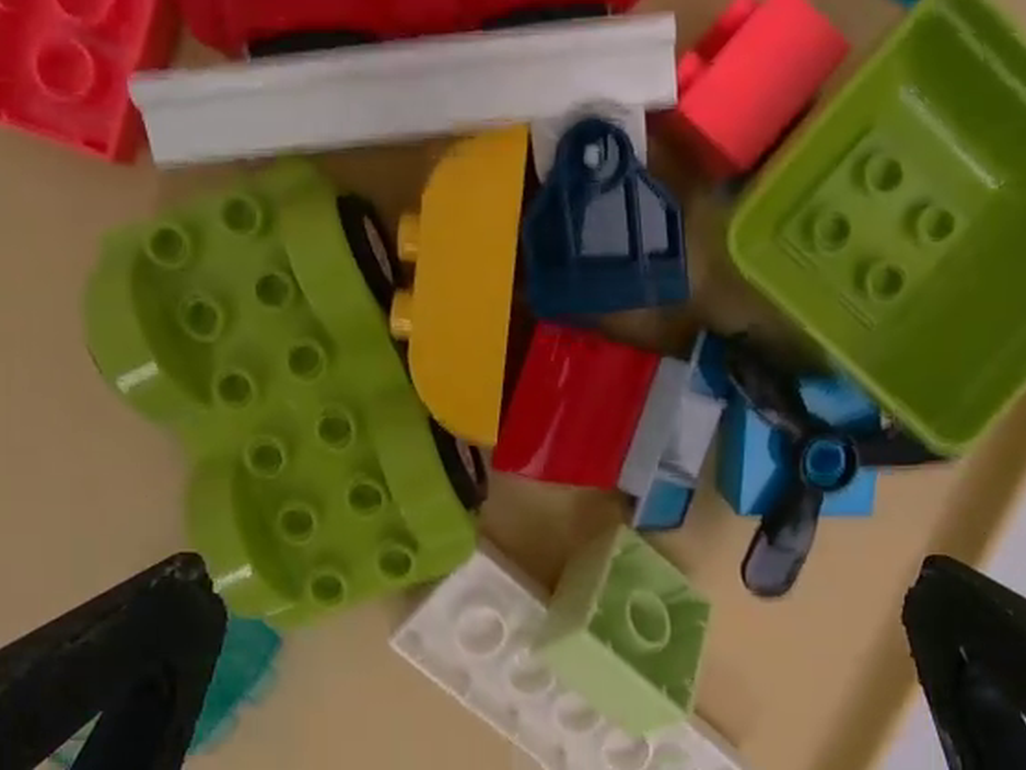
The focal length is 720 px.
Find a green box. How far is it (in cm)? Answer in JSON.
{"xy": [929, 209], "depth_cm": 15.6}
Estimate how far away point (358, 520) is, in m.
0.160
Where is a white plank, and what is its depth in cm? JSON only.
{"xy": [404, 83], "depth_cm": 13.3}
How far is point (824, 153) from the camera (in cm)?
14.5
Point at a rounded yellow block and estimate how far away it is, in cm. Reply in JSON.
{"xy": [468, 284], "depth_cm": 14.5}
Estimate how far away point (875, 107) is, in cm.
15.0
